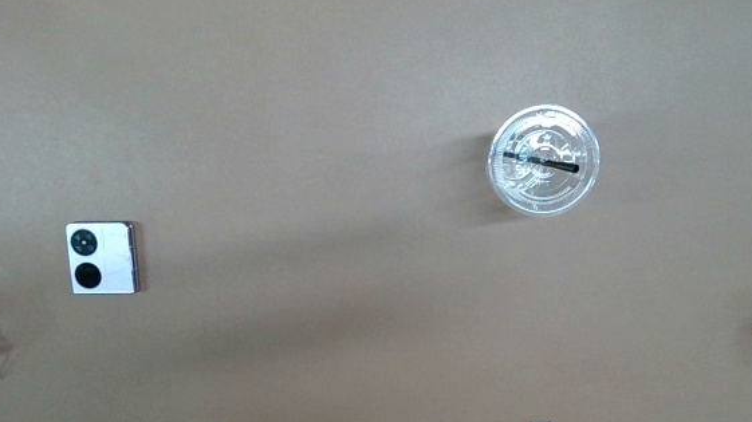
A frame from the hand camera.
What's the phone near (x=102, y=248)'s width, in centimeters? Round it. Looks like 8 cm.
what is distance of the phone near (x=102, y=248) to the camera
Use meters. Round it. Roughly 0.61 m from the viewpoint.
